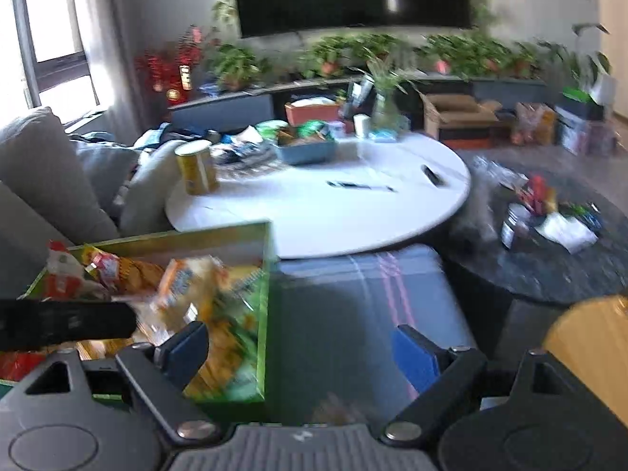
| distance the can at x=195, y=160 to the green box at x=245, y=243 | 46.5 cm |
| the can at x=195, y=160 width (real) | 7.4 cm |
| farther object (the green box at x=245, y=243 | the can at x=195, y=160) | the can |
